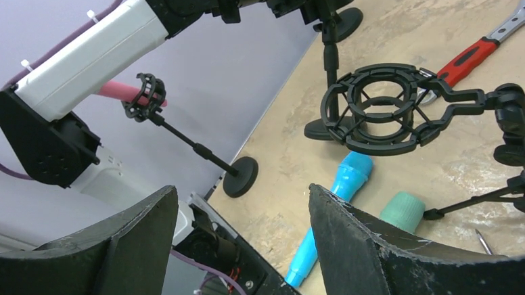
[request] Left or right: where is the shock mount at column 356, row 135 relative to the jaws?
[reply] Confirmed: right.
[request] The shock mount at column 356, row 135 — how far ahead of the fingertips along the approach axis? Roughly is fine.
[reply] 10 cm ahead.
